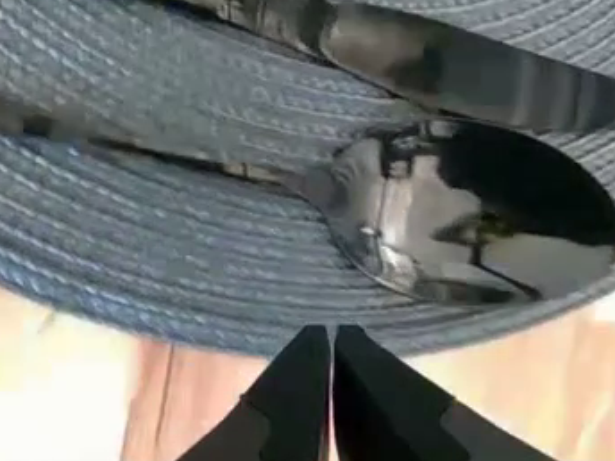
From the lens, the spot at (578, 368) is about 17.0 cm away.
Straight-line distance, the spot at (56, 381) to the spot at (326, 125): 8.7 cm.
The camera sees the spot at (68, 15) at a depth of 12.4 cm.
